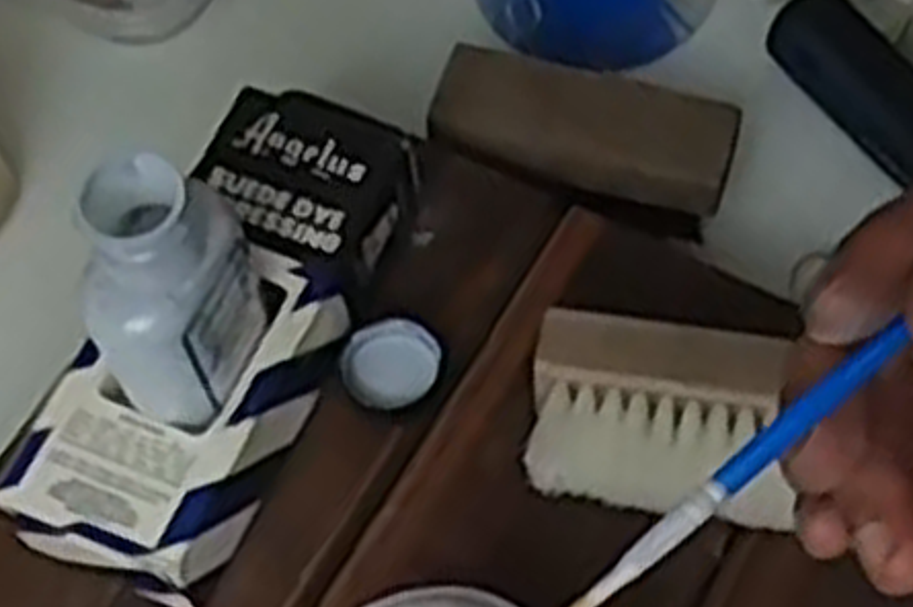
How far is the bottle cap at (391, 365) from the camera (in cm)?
45.0
